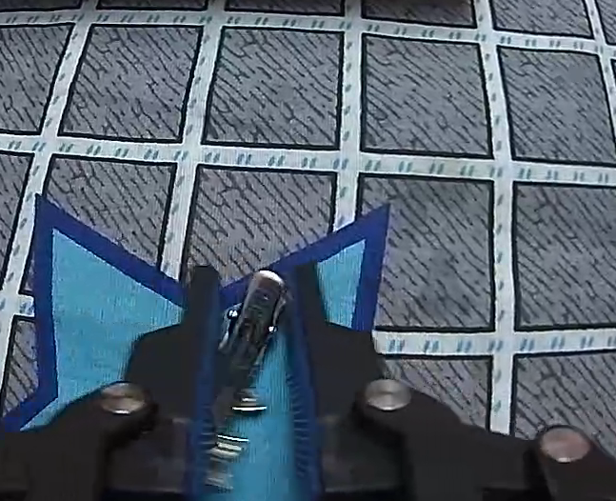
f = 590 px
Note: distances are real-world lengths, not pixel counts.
Kindly provide the distance between the point at (236, 228) and the point at (272, 404).

Approx. 0.042 m

What distance is there between the point at (606, 141) and the point at (391, 441)?

Approx. 0.112 m

how far the point at (471, 305) from the point at (138, 348)

Approx. 0.076 m

Estimate the distance between the camera and the point at (606, 141).

Approx. 0.147 m

What is the distance between the camera and the point at (241, 136)?

Approx. 0.143 m

From this vantage point, how far off is the point at (471, 305)?

Approx. 0.134 m

Can you tell how far the point at (138, 348) is from the camera?

Approx. 0.098 m

